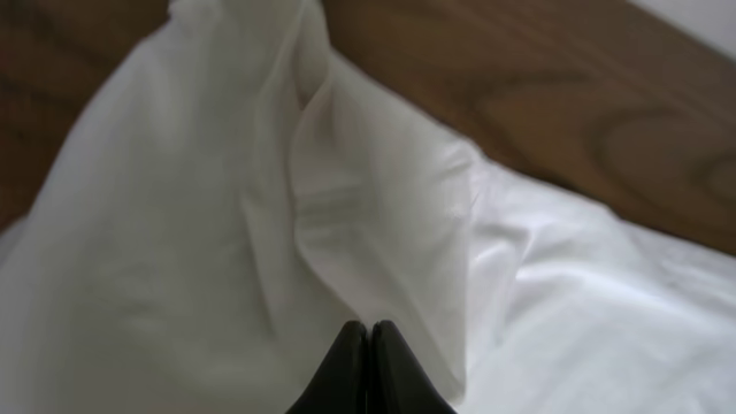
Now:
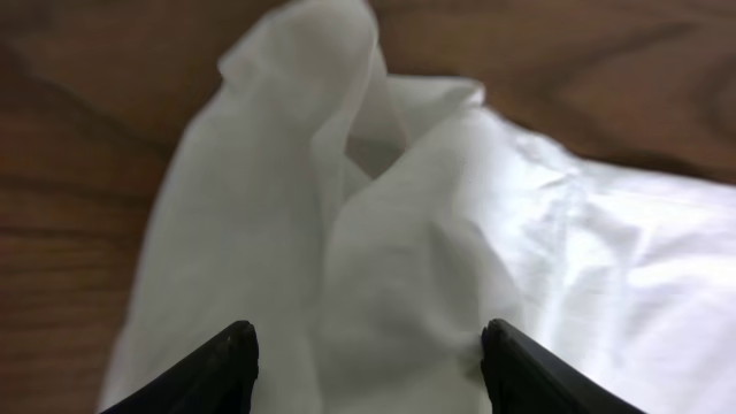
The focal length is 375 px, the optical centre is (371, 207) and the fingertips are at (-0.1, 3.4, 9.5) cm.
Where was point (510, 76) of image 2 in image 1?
[442, 78]
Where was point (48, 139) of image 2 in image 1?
out of view
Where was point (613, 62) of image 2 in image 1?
[528, 89]
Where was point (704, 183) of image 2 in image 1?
[583, 199]
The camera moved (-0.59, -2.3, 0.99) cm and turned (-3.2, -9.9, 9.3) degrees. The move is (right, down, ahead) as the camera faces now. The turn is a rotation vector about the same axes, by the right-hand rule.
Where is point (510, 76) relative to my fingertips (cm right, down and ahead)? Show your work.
In image 1: (442, 78)
Lens distortion: small
With the camera's turn undone = (442, 78) rotated by (3.2, 9.9, -9.3) degrees = (489, 32)
Disparity in y = 32 - 76 = -44 px
Pixels from centre = 32 - 207 = -175 px
Depth = (focal length · move down - pixels from centre · move ahead) / disparity = (375 · (-2.3) - (-175) · 0.99) / (-44) = (-862.5 - (-173.25)) / (-44) = -689.25 / (-44) = 15.7 cm
Right of the camera = (x - centre x) · depth / focal length = (510 - 371) · 15.7 / 375 = 5.8 cm
Down from the camera = (y - centre y) · depth / focal length = (76 - 207) · 15.7 / 375 = -5.5 cm
Offset = (right, down, depth) - fingertips = (5.8, -5.5, 15.7) - (-0.1, 3.4, 9.5) = (5.9, -8.9, 6.2) cm
Between the fingers? no
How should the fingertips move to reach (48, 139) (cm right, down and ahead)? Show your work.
In image 1: out of view, so can't triangulate
Estimated depth ≈ 11.5 cm
Right of the camera = (x - centre x) · depth / focal length = (48 - 371) · 11.5 / 375 = -9.9 cm
Down from the camera = (y - centre y) · depth / focal length = (139 - 207) · 11.5 / 375 = -2.1 cm
Offset = (right, down, depth) - fingertips = (-9.9, -2.1, 11.5) - (-0.1, 3.4, 9.5) = (-9.8, -5.5, 2.0) cm
Between the fingers? no
